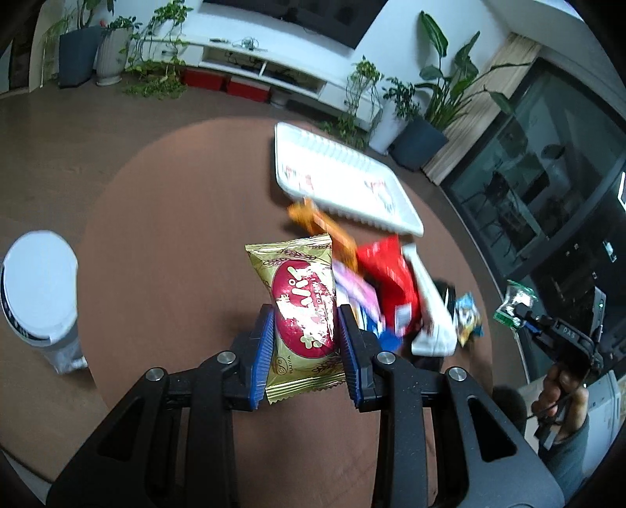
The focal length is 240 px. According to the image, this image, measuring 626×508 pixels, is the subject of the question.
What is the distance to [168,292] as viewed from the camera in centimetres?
20.5

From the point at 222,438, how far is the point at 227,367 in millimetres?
29

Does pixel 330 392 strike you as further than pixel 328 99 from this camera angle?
No

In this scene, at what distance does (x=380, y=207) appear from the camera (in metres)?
0.476

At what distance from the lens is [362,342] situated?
0.291 ft

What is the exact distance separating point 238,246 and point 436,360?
0.286 metres

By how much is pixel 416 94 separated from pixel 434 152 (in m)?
0.719

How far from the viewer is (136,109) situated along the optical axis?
4.229 ft

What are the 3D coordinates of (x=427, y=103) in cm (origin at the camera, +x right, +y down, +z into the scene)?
(137.8, -169.9, 213.7)

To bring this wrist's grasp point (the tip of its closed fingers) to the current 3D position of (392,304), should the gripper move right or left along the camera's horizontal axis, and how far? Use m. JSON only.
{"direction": "right", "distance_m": 0.104}

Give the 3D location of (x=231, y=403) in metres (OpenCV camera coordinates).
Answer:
(-0.024, 0.048, 0.063)

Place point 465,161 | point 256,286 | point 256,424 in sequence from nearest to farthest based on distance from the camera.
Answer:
point 256,424, point 256,286, point 465,161

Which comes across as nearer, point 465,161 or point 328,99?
point 328,99

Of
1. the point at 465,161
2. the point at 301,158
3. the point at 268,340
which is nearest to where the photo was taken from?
the point at 268,340

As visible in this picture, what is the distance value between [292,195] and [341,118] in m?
2.228

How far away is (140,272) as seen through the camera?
0.198 metres

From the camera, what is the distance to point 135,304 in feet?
0.592

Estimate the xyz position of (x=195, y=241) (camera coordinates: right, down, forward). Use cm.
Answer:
(-12.2, -1.1, 24.5)

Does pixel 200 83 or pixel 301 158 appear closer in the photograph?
pixel 301 158

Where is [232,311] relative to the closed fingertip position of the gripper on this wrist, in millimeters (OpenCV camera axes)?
(-72, 24, 92)

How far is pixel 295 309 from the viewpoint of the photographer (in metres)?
0.116

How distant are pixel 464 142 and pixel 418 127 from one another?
78.1 cm

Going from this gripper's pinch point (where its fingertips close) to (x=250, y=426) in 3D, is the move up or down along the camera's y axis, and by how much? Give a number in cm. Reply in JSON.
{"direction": "down", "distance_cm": 11.8}

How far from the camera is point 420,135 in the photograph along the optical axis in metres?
2.150

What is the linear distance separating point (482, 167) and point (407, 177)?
1.319m

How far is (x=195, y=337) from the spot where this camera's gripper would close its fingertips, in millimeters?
128

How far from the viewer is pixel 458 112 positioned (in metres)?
1.999
